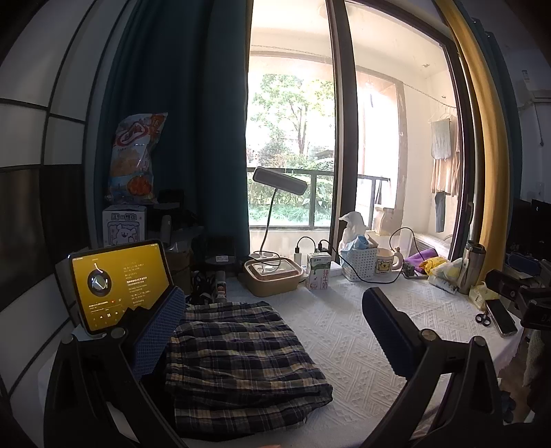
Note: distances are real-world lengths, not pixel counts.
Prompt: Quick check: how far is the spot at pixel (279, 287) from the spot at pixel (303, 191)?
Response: Best guess: 10.8 inches.

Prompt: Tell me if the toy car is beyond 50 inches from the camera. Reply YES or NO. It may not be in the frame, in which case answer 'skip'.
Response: skip

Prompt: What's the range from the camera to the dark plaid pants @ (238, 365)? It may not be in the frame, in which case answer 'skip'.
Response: 10.0 inches, roughly.

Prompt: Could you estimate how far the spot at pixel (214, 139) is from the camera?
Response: The spot at pixel (214, 139) sits about 19.9 inches away.

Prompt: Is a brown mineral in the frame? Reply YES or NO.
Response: NO

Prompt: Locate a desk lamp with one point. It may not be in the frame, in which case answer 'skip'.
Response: (279, 182)

